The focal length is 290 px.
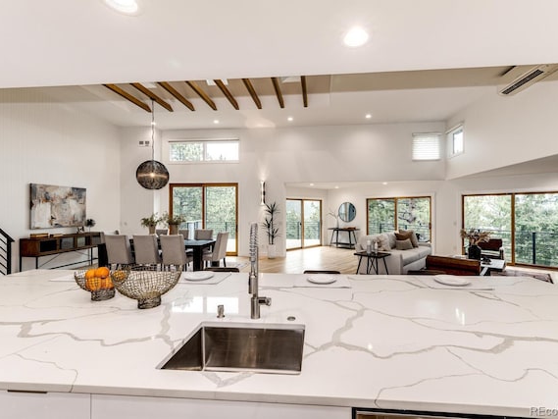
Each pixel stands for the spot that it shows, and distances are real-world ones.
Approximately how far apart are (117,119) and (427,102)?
725cm

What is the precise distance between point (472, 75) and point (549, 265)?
490 centimetres

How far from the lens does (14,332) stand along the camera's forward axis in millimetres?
1148

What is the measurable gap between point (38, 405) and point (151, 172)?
507 centimetres

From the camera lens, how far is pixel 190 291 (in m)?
1.71

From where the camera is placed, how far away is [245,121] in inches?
288

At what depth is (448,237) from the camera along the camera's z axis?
7.81m

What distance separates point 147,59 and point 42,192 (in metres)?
5.16

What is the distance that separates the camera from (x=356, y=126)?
768cm

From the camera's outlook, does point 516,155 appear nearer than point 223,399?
No

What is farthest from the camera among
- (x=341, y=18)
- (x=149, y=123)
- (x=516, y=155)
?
(x=149, y=123)

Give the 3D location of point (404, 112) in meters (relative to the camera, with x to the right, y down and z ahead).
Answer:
(2.94, -2.27, 6.72)

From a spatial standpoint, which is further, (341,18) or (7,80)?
(7,80)

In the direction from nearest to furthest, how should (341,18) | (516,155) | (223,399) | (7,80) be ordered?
(223,399) < (341,18) < (7,80) < (516,155)

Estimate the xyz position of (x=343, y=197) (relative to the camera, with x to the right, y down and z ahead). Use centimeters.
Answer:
(237, -43, 1050)

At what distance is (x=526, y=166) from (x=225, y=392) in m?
6.55

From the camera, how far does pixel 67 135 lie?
6125 mm

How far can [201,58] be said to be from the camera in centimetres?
204

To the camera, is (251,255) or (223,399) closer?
(223,399)

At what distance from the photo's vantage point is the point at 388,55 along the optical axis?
1.98m

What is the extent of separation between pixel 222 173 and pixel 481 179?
22.3 ft

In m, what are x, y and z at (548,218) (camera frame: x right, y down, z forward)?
(6.18, 0.20, 6.59)

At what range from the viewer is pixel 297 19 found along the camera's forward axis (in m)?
1.61
